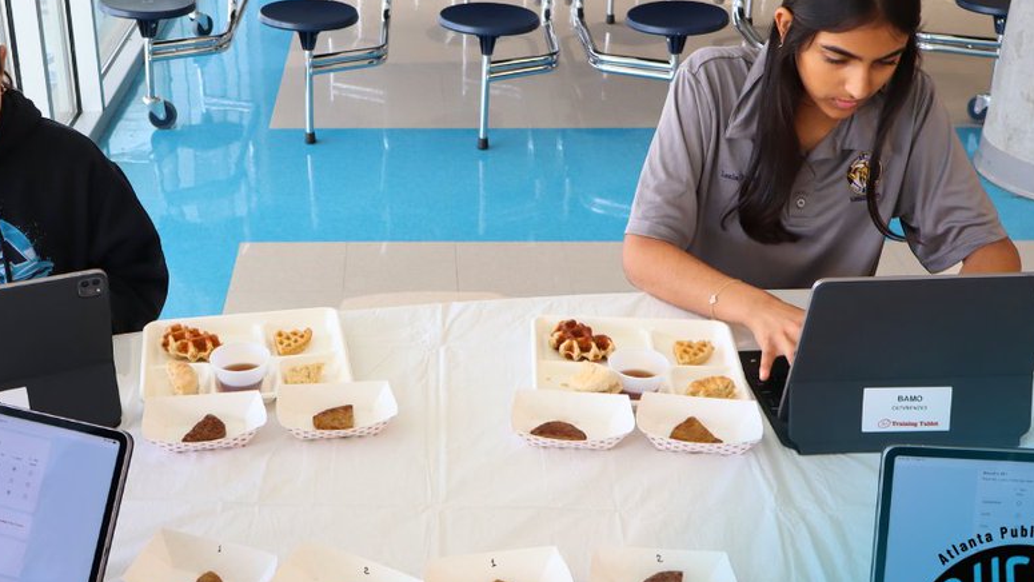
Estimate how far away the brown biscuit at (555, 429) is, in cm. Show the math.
Edges: (531, 430), (586, 435)
Physical size ~ 7.4 cm
Size in the image = sqrt((586 - 531)**2 + (435 - 430)**2) = 55 px
Focal length ~ 1210 px
Depth = focal length * physical size / size in the image = 1210 * 7.4 / 55 = 162.8 cm
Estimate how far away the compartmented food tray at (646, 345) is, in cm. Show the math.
Edges: (532, 351), (741, 363)
Physical size ~ 31.9 cm
Size in the image = sqrt((741 - 532)**2 + (363 - 351)**2) = 209 px
Depth = focal length * physical size / size in the image = 1210 * 31.9 / 209 = 184.7 cm
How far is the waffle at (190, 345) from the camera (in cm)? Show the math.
Edges: (163, 330), (220, 345)
Physical size ~ 9.0 cm
Size in the image = sqrt((220 - 163)**2 + (345 - 330)**2) = 59 px
Depth = focal length * physical size / size in the image = 1210 * 9.0 / 59 = 184.6 cm
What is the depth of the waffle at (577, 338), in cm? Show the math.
Edges: (552, 328), (607, 360)
Physical size ~ 9.6 cm
Size in the image = sqrt((607 - 552)**2 + (360 - 328)**2) = 64 px
Depth = focal length * physical size / size in the image = 1210 * 9.6 / 64 = 181.5 cm
